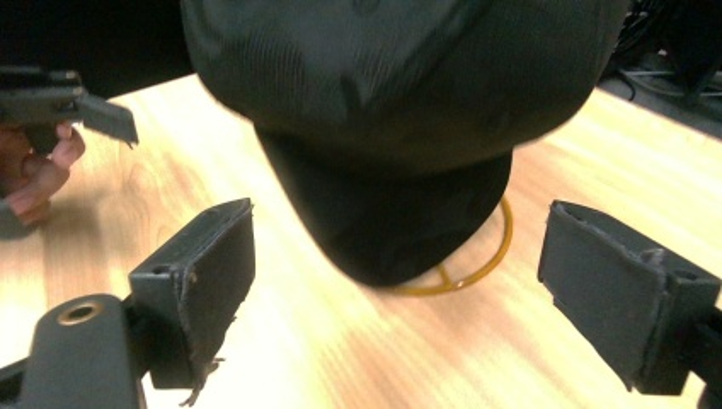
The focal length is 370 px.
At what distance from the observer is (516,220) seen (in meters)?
0.292

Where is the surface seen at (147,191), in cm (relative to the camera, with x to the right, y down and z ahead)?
(-18.9, -1.1, 32.6)

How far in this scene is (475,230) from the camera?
0.262 metres

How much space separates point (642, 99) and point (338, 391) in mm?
1864

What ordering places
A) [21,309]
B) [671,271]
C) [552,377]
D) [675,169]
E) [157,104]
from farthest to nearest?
[157,104]
[675,169]
[21,309]
[552,377]
[671,271]

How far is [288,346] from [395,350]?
0.065m

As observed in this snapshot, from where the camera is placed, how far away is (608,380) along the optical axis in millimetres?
207

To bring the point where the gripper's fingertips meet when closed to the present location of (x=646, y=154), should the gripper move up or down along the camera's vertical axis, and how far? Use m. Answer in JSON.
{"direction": "up", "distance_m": 0.053}

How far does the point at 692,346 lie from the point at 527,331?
7.11 inches

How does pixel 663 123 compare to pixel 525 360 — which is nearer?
pixel 525 360

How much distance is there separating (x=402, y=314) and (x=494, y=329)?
0.188 feet

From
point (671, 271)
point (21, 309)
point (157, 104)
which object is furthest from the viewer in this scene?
point (157, 104)

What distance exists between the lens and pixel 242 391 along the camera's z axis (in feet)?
0.683

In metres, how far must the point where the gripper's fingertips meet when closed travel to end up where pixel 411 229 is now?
0.116

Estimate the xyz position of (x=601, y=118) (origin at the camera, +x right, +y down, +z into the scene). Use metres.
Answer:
(0.255, -0.090, 0.388)

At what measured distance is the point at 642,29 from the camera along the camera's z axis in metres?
1.563

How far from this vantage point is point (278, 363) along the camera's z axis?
21.9 centimetres

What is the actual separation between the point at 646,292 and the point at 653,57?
2.249 metres

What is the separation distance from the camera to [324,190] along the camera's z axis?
200mm

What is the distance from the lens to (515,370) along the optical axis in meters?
0.212

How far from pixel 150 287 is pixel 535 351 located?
22.3cm

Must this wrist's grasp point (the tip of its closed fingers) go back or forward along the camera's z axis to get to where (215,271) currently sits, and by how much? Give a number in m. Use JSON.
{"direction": "back", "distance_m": 0.040}

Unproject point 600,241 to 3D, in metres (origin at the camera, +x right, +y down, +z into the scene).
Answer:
(0.049, 0.008, 0.075)

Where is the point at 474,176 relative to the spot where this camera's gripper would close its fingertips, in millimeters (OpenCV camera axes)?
(64, -24, 124)

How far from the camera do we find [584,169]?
0.332 m

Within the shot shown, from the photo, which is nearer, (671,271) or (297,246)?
(671,271)

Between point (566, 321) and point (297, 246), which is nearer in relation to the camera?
point (566, 321)
